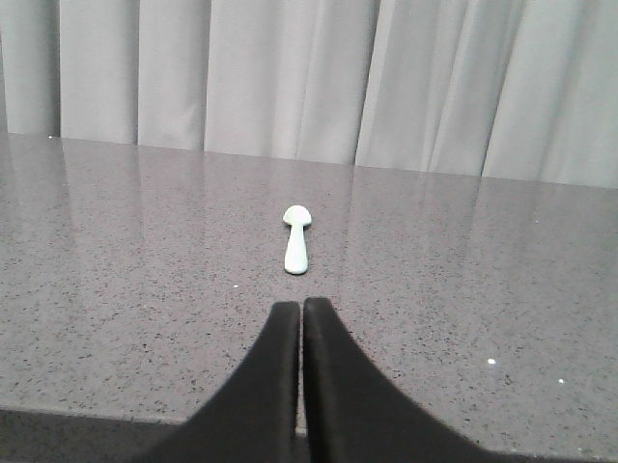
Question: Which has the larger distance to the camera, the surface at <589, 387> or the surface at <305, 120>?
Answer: The surface at <305, 120>

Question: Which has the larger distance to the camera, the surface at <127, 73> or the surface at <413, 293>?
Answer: The surface at <127, 73>

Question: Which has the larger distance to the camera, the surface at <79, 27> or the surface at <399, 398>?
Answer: The surface at <79, 27>

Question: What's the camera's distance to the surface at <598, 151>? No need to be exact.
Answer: About 856 mm

